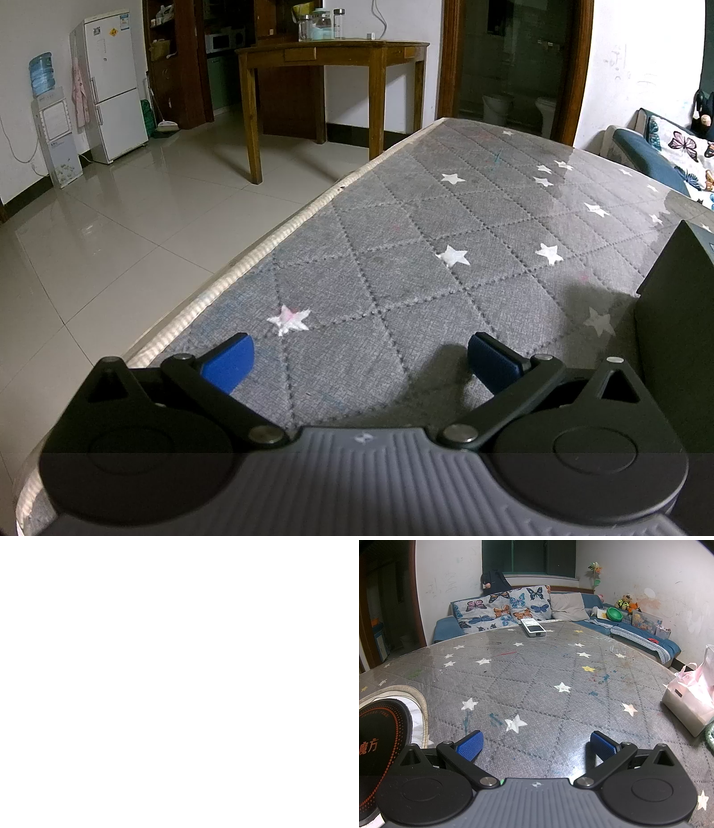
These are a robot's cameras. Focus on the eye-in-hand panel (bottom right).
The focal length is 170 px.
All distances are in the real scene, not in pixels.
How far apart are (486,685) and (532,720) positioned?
3.67 inches

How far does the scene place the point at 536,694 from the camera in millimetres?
205

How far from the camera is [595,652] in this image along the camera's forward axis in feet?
1.024

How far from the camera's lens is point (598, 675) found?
0.242m

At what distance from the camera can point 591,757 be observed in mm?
133

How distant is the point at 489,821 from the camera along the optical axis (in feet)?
0.113

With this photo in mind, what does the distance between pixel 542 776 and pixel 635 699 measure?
0.162m

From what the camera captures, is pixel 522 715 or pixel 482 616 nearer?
pixel 522 715

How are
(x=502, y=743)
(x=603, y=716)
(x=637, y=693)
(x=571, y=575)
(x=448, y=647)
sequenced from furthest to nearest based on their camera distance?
(x=571, y=575) → (x=448, y=647) → (x=637, y=693) → (x=603, y=716) → (x=502, y=743)

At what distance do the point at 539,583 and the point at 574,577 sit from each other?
106.2cm

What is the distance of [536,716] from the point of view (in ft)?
0.572

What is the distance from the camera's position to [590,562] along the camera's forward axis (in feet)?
7.274

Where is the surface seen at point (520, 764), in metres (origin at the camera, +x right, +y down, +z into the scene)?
(-0.013, 0.059, 0.131)

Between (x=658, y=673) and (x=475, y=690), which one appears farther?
(x=658, y=673)

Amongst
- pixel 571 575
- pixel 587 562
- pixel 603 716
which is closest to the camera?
pixel 603 716

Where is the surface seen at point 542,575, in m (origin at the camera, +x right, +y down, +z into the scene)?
(0.129, -2.028, 2.255)

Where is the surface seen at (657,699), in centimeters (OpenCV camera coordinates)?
(18.0, 0.8, 19.3)

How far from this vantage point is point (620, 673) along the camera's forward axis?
24.8 cm

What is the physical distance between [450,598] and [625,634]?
6.576 ft

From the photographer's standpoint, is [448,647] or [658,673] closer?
[658,673]

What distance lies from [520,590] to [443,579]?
2.972 ft

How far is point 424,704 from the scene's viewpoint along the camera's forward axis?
0.192m

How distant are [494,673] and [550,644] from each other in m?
0.155
